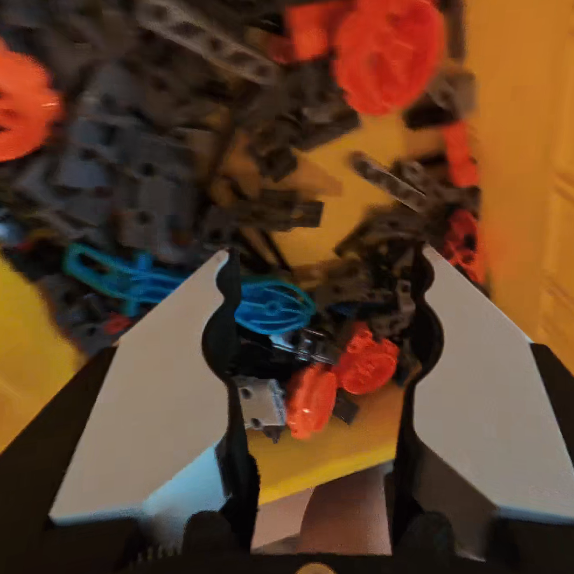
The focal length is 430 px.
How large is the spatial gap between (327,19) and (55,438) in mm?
126

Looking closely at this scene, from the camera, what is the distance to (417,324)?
0.10m

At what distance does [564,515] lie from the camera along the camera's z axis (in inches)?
2.27

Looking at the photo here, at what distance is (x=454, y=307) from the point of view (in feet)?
0.33

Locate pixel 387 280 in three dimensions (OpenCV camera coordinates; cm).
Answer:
(4.9, -0.3, 20.5)

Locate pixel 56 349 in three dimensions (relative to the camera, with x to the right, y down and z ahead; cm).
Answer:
(-9.0, 2.5, 18.2)

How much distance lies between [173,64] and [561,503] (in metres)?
0.14

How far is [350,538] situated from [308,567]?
9.99 inches

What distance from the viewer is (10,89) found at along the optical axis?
0.12 meters

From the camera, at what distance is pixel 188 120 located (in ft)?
0.48

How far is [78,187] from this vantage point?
0.14 metres

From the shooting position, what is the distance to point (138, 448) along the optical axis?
73 millimetres

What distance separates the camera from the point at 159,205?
0.15m

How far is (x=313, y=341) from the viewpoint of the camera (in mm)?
206

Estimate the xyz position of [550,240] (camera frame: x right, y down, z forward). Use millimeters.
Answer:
(94, -16, 145)
